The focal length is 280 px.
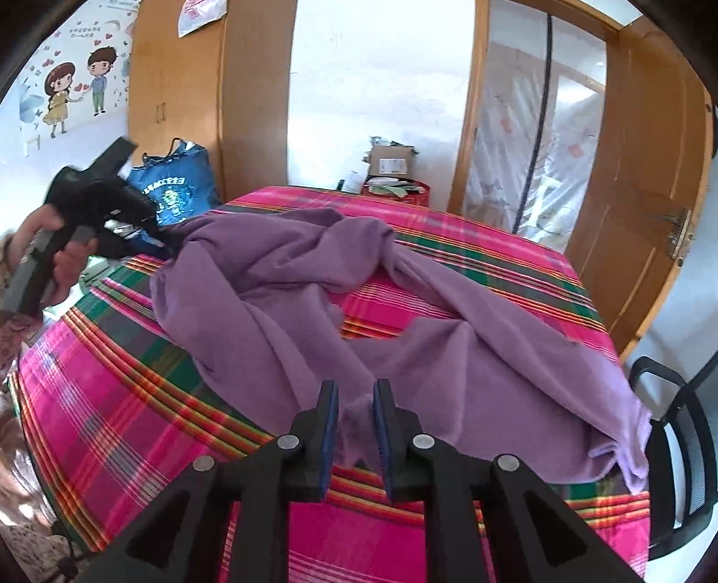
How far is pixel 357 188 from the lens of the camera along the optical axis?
1314mm

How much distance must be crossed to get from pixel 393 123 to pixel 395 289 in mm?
1240

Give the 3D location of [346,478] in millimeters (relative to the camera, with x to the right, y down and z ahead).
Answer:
(-8, 120, 150)

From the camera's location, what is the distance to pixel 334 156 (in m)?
1.406

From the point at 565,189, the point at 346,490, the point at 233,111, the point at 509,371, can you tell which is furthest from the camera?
the point at 565,189

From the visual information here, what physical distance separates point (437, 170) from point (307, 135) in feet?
2.424

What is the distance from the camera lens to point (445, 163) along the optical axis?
1249 mm

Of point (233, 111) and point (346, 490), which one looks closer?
point (346, 490)

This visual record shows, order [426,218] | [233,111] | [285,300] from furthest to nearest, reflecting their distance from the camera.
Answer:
[233,111], [426,218], [285,300]

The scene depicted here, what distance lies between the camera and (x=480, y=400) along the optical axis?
0.196 m

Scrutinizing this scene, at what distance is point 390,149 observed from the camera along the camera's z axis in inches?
47.78

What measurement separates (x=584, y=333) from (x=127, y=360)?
548 millimetres

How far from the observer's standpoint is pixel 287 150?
145.0cm

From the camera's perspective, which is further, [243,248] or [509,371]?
[243,248]

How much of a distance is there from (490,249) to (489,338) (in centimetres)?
27.5

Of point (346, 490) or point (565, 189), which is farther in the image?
point (565, 189)

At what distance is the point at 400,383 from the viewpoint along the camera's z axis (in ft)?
0.661

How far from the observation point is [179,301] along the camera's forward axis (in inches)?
8.70

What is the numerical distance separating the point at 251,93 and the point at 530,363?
1.428 metres

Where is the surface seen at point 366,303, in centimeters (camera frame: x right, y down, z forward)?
(0.8, 1.3, 29.9)

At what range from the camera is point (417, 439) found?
74 millimetres

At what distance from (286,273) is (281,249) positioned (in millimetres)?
34

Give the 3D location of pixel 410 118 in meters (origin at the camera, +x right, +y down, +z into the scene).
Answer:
(0.254, -0.869, 1.176)
